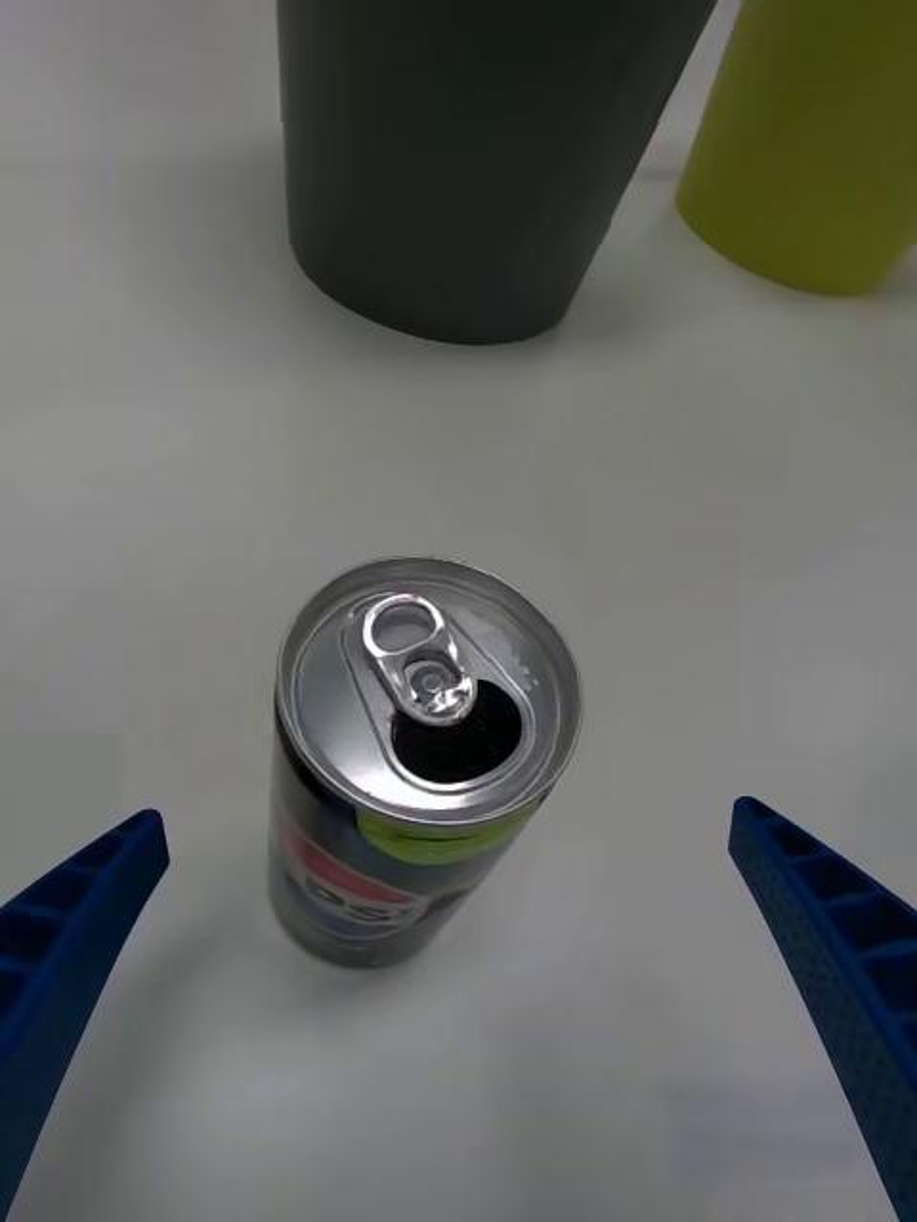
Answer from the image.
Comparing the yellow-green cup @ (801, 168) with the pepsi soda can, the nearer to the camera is the pepsi soda can.
